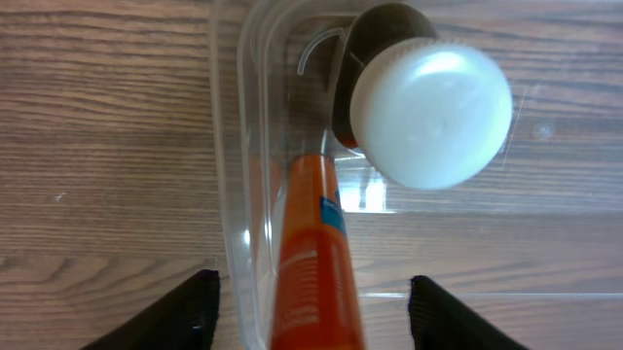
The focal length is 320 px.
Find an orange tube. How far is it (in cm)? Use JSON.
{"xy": [316, 321], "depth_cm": 8.0}
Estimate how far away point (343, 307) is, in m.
0.085
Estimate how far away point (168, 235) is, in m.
0.207
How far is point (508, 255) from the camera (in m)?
0.222
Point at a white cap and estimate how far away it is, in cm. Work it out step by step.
Pixel: (431, 102)
Edge pixels: (351, 98), (508, 130)
Size in pixels = sqrt((508 - 351)^2 + (130 - 98)^2) = 160 px
Physical size ≈ 3.0 cm
Distance = focal length * physical size / size in pixels = 320 * 3.0 / 160 = 6.0 cm
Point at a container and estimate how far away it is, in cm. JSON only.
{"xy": [511, 236], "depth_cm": 21.5}
